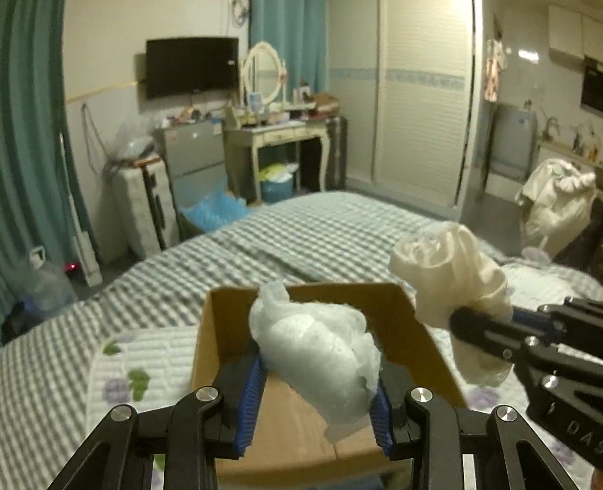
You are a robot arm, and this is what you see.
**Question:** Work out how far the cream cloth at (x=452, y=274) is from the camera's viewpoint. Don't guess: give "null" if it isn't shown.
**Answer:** 0.13 metres

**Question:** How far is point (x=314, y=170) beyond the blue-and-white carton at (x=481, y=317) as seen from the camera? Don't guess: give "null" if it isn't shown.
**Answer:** null

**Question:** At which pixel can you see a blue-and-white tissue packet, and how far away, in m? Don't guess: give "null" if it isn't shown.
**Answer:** null

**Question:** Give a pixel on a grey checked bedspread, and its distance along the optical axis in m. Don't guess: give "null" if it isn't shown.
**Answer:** (x=315, y=236), 0.59 metres

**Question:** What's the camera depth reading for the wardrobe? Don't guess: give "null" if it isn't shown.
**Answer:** 2.00 metres

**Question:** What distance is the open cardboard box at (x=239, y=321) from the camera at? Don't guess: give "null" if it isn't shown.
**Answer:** 0.31 metres

